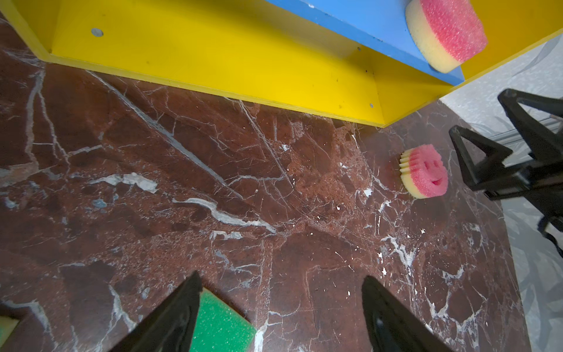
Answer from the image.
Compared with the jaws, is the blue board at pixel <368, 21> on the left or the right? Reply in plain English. From the hand's current position, the blue board is to the right.
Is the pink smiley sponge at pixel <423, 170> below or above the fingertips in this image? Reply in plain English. In the image, the pink smiley sponge at pixel <423, 170> is above the fingertips.
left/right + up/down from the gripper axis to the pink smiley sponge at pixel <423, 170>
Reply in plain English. In the gripper's own frame, pointing the fingers straight at the pink smiley sponge at pixel <423, 170> calls for a shift of 28.3 centimetres to the right and 7.6 centimetres down.
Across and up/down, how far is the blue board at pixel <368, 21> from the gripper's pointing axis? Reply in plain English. To line the gripper up with the blue board at pixel <368, 21> in its own frame, it should move 9.5 centimetres to the right and 13.0 centimetres up.
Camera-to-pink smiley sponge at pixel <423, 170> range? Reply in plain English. The camera sees the pink smiley sponge at pixel <423, 170> at a depth of 38.2 centimetres.
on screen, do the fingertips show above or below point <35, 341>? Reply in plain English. The fingertips appear above point <35, 341> in the photo.
